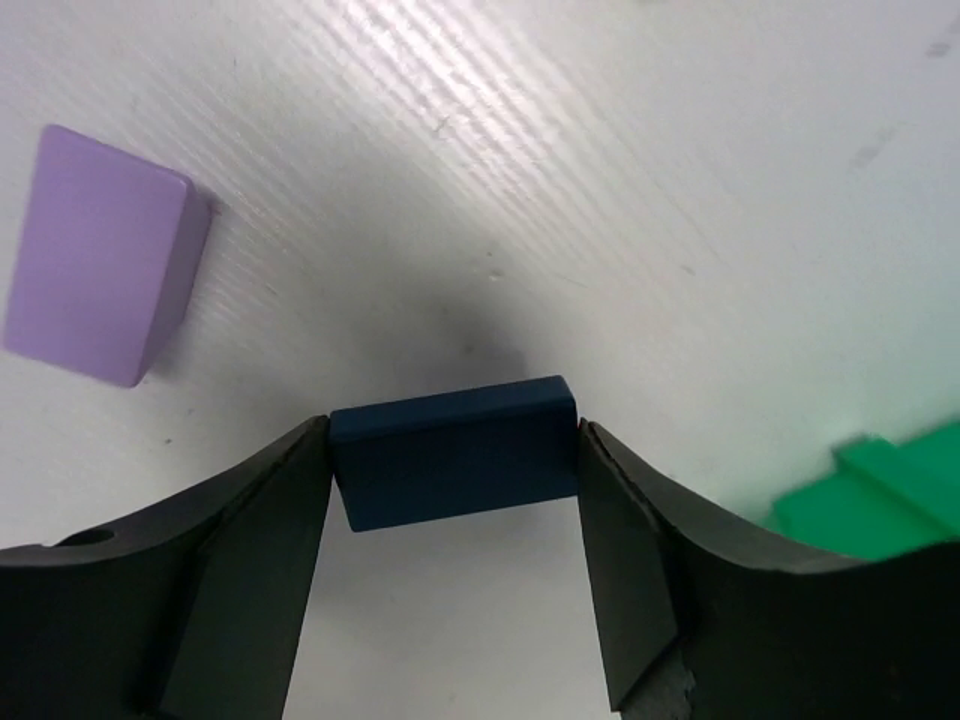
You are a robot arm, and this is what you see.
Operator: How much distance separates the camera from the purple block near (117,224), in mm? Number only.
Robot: 126
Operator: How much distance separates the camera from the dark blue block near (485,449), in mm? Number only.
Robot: 137
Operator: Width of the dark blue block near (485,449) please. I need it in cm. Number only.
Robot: 3.0
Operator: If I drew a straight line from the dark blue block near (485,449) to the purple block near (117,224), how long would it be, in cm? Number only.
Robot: 9.5
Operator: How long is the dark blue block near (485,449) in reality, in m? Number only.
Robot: 0.057
